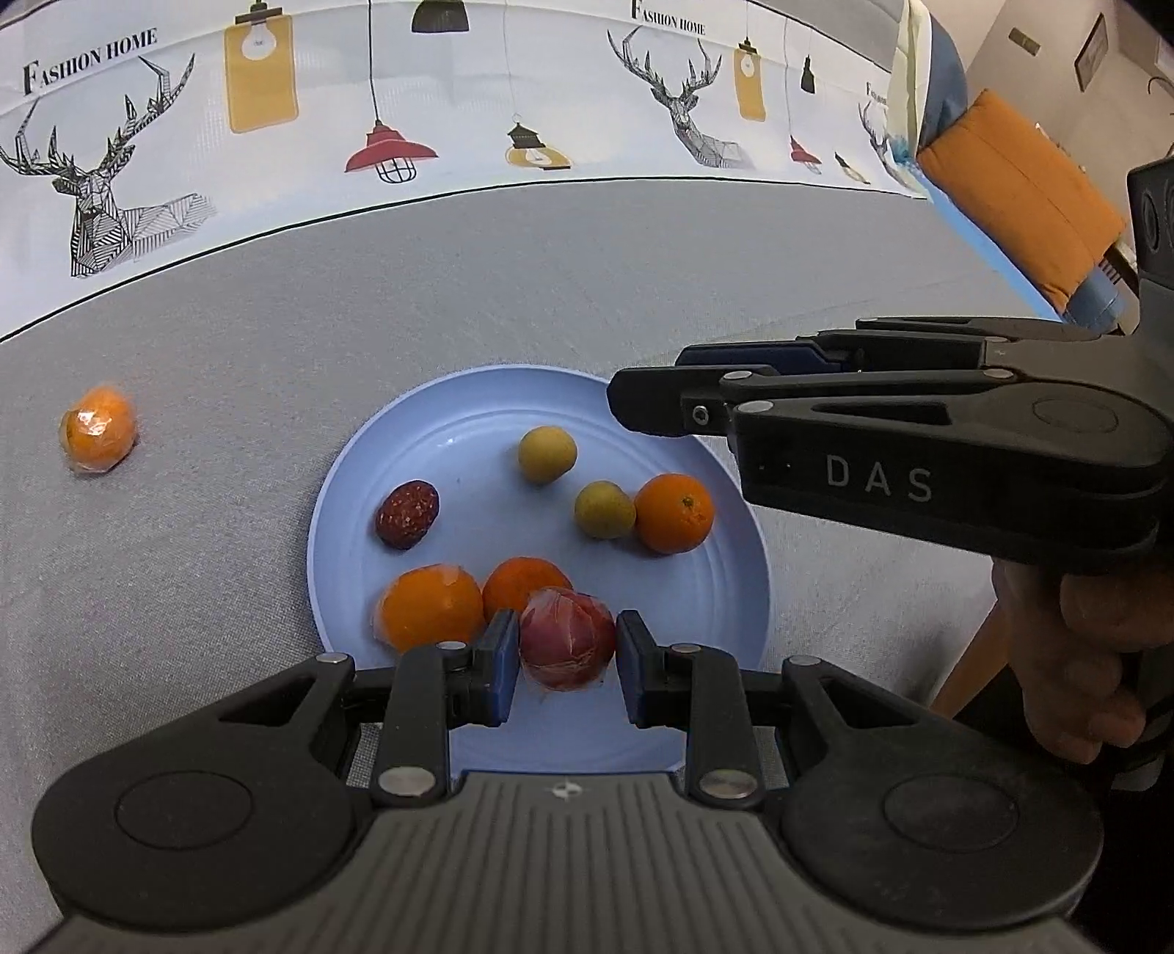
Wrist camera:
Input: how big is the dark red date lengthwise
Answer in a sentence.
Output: Physically, the dark red date is about 0.032 meters in length.
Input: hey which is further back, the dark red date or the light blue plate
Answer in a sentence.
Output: Of the dark red date and the light blue plate, the more remote from the camera is the light blue plate.
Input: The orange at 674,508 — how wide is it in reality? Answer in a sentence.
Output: Edge to edge, the orange at 674,508 spans 0.035 meters.
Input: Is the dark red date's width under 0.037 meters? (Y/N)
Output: Y.
